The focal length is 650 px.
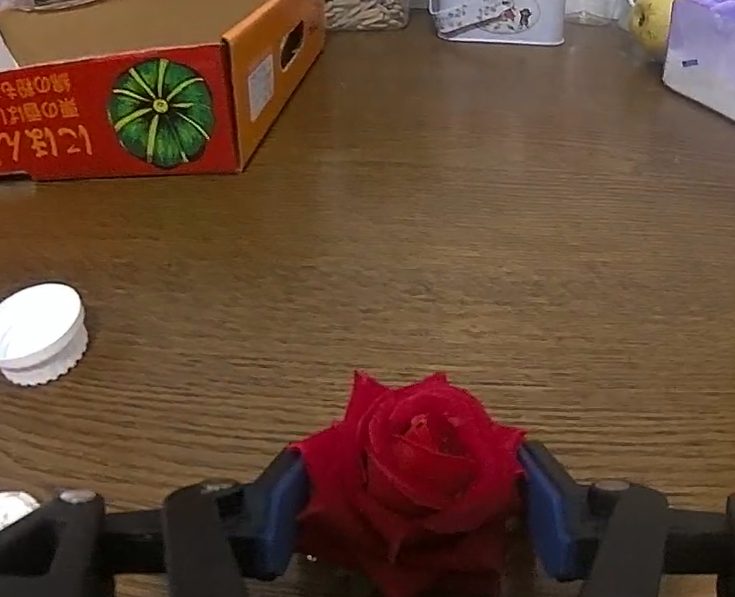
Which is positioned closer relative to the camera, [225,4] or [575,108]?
[575,108]

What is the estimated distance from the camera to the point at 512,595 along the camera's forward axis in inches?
5.36

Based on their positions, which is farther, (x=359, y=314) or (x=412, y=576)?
(x=359, y=314)

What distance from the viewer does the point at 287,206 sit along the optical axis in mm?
289

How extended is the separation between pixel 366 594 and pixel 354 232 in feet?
0.529

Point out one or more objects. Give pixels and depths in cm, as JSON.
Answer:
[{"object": "small tin", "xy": [502, 0], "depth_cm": 46.3}]

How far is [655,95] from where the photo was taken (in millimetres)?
390

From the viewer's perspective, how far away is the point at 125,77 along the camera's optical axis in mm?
286

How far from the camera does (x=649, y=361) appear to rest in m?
0.200

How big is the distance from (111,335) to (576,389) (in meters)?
0.165

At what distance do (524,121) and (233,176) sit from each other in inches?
6.57

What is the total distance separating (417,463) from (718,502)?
0.096 m

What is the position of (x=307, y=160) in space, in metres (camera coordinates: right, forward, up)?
(-0.031, 0.327, 0.071)

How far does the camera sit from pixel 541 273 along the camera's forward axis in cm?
24.1

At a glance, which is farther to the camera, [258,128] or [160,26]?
[160,26]

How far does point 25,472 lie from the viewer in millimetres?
177

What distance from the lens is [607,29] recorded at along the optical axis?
0.529 meters

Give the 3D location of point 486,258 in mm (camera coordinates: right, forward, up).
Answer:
(47, 251, 16)
